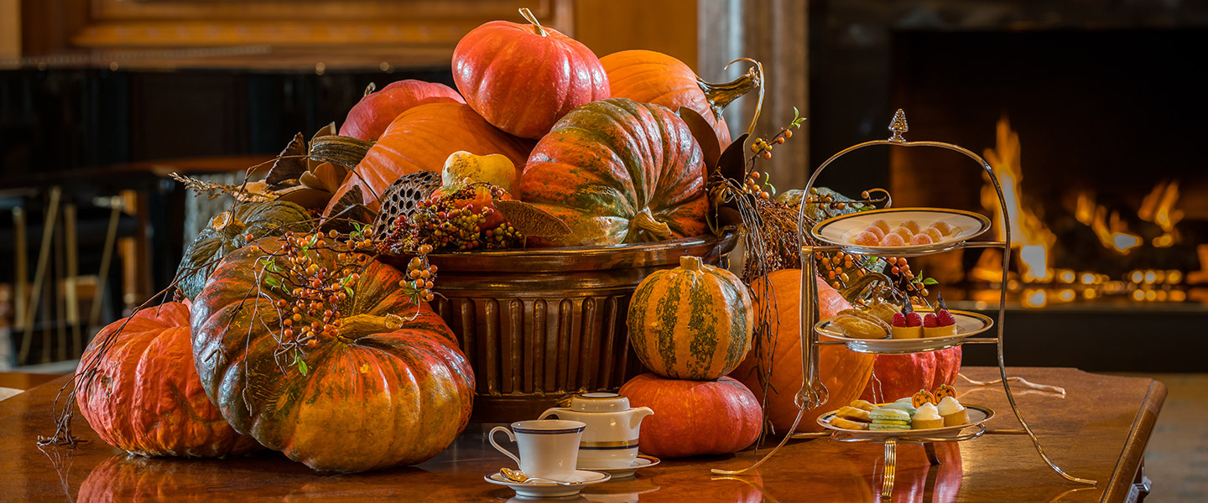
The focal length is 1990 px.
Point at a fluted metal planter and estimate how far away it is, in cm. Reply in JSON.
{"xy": [549, 316], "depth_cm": 268.9}
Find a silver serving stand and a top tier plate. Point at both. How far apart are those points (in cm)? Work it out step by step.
Silver serving stand: pixel (810, 326), depth ≈ 252.8 cm
Top tier plate: pixel (892, 220), depth ≈ 252.0 cm
Offset across the image ≈ 17.0 cm
Depth offset = 252.8 - 252.0 = 0.8 cm
Straight-line distance = √(offset across the image² + depth offset²) = √(17.0² + 0.8²) = 17.0 cm
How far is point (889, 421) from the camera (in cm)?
247.8
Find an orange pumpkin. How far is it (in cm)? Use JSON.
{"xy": [788, 355], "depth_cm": 272.9}
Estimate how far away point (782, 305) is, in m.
2.774
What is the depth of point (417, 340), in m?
2.577
